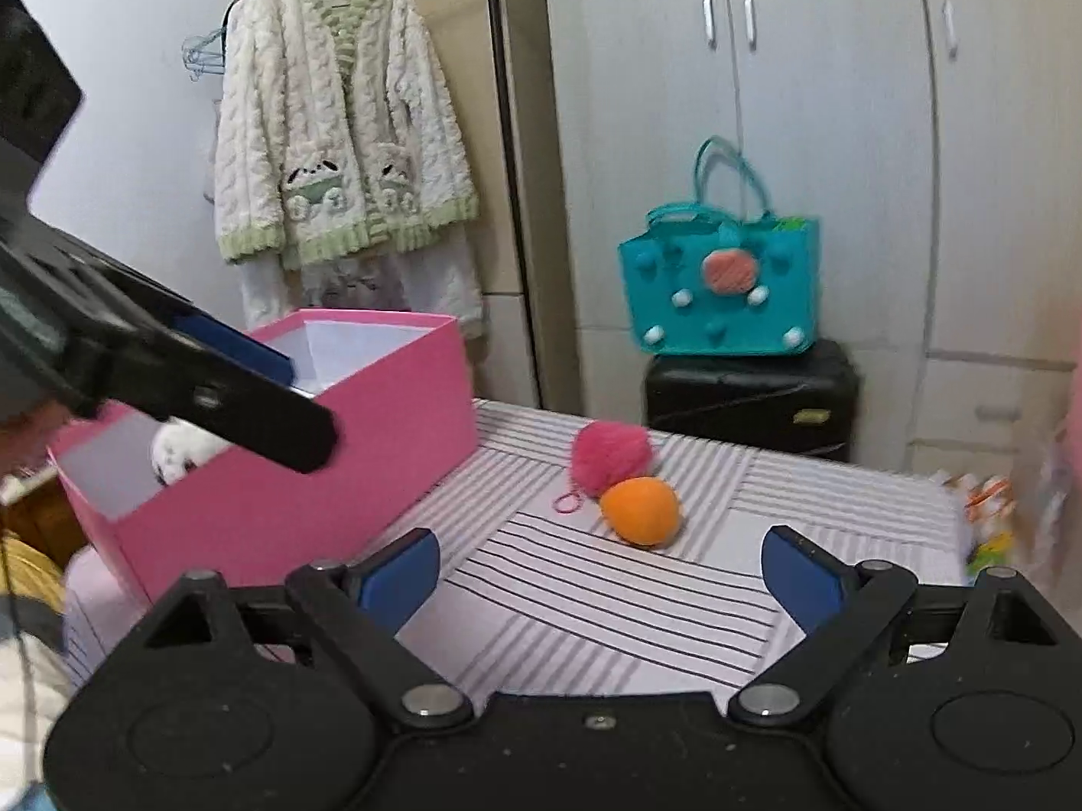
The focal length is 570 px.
depth at the ball: 33 cm.
the bench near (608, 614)/the white plush farther from lens: The white plush.
the ball width: 4 cm.
farthest of the pompom and the box: The pompom.
